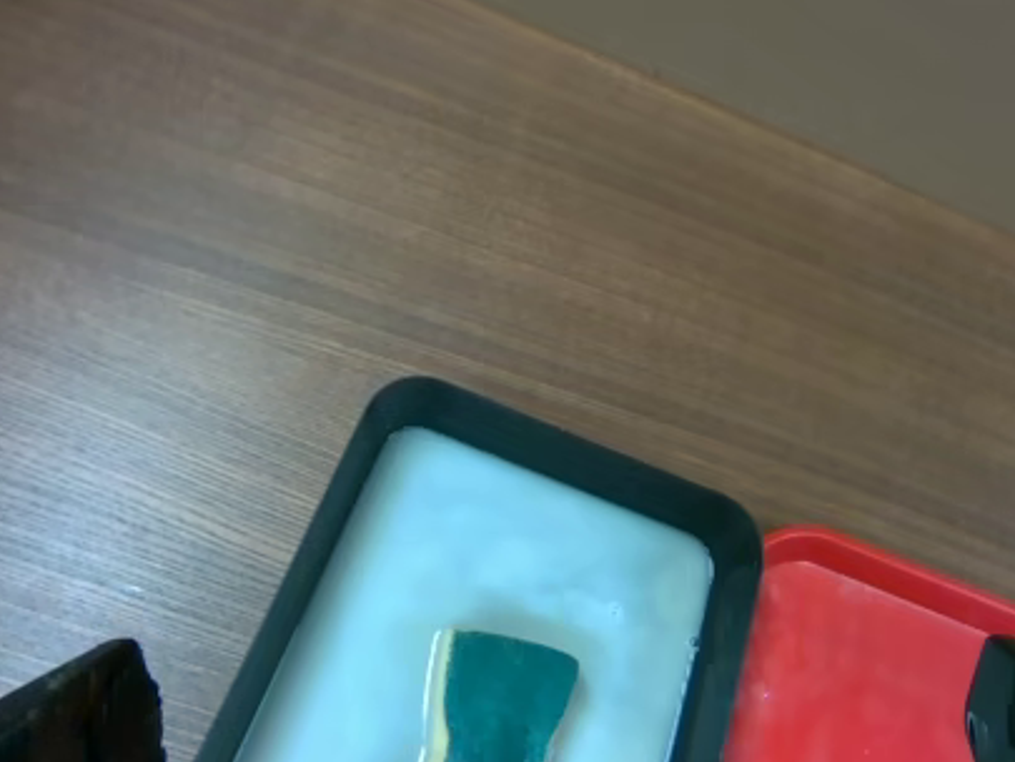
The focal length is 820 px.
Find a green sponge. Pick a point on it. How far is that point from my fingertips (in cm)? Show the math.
Where the fingertips would meet: at (557, 683), depth ≈ 9.5 cm
Green sponge: at (499, 678), depth ≈ 32.5 cm
Forward = object depth - fingertip depth = 32.5 - 9.5 = 23.0 cm
Right of the fingertips ≈ -2.5 cm
Down from the fingertips ≈ 7.9 cm
Distance = sqrt(forward^2 + right^2 + down^2) = sqrt(23.0^2 + (-2.5)^2 + 7.9^2) = 24.4 cm
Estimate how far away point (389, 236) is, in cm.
43.7
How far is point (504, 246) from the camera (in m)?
0.452
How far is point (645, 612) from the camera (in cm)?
37.7
